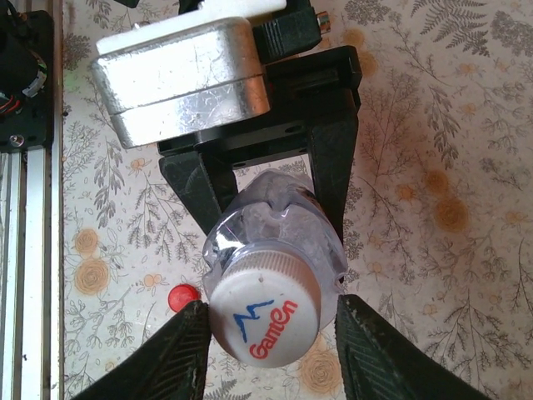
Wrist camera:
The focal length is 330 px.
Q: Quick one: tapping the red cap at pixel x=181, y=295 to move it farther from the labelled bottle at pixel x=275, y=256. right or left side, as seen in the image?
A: right
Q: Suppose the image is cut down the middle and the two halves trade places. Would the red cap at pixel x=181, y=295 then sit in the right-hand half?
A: yes
